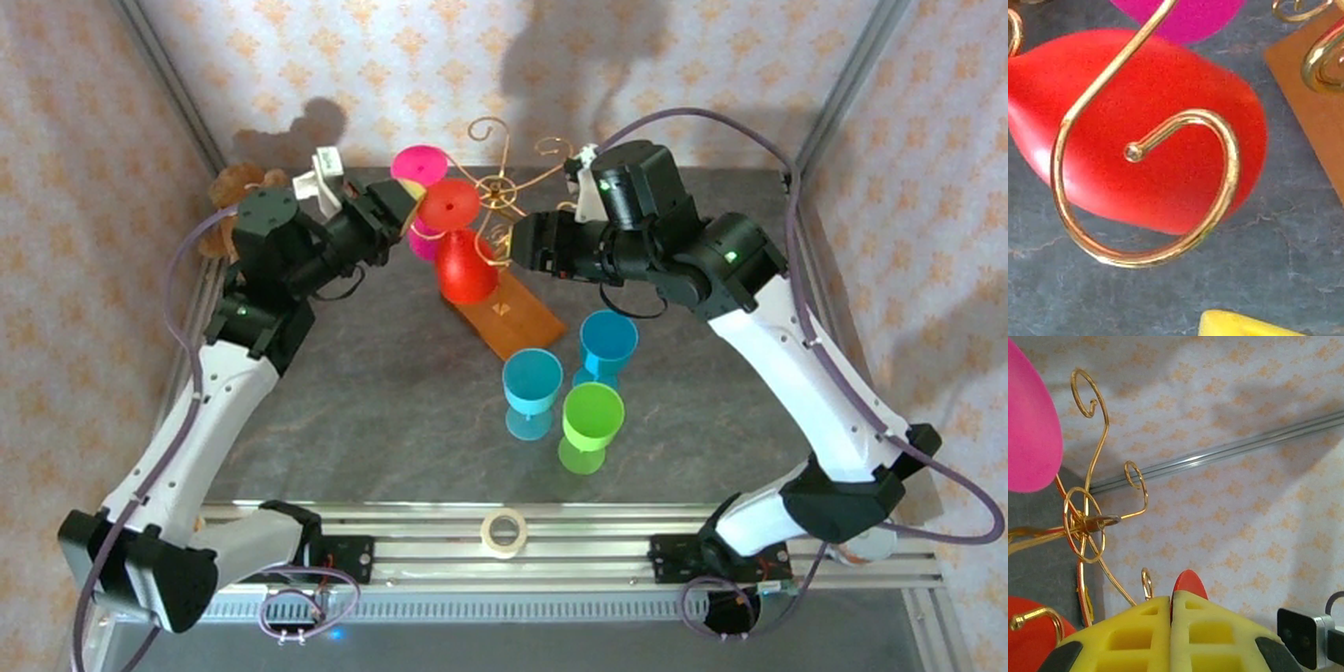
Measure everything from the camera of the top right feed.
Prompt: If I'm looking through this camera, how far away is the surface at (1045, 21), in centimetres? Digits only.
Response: 66.1

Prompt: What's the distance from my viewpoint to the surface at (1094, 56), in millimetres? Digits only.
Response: 188

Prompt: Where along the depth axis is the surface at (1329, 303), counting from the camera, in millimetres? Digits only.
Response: 444

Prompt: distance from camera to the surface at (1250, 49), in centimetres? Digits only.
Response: 52.1

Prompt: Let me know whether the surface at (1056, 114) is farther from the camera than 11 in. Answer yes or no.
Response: No

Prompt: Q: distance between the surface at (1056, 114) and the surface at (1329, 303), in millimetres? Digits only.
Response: 333

